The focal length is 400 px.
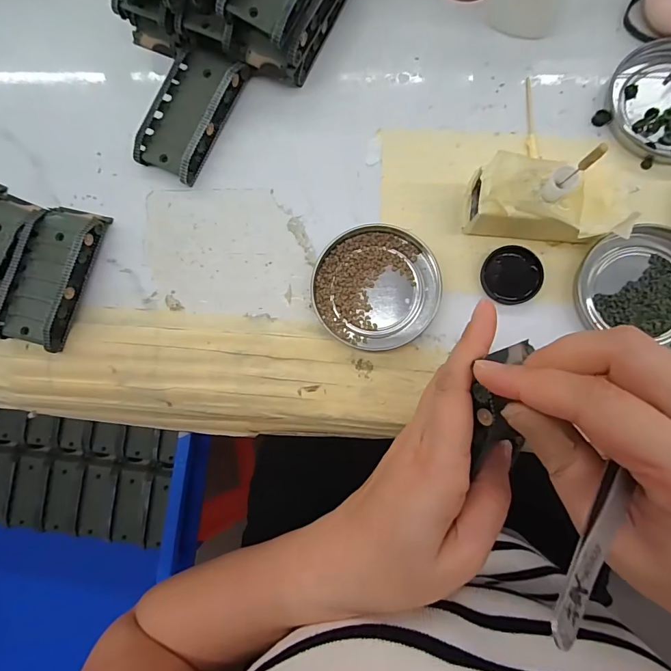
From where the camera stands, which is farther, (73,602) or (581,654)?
(73,602)

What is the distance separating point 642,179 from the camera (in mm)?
256

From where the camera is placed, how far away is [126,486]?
48.5cm

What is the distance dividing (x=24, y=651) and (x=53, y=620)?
52mm

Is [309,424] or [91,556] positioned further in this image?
[91,556]

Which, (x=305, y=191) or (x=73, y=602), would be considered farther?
(x=73, y=602)

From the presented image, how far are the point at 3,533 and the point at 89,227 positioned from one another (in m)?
0.456

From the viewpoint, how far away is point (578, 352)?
6.01 inches

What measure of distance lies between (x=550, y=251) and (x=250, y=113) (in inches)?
8.73

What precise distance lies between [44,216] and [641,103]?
40.0cm

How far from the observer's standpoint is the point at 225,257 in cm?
27.2

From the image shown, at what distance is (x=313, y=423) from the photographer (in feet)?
0.833

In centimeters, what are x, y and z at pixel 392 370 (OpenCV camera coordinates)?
(3.6, 2.2, 25.4)

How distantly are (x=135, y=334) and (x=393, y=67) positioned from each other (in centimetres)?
25.3

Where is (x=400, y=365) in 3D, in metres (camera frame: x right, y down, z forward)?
(0.041, 0.019, 0.254)

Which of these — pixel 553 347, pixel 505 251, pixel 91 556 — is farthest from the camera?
pixel 91 556

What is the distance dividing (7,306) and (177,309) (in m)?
0.109

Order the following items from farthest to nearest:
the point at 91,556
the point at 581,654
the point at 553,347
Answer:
the point at 91,556
the point at 581,654
the point at 553,347

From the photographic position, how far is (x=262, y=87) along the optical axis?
0.929ft

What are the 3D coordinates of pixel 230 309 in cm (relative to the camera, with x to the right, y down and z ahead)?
(-7.0, -1.7, 26.7)

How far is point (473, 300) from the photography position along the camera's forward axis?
254mm

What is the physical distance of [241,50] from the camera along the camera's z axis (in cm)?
26.8

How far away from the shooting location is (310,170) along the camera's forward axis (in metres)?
0.274
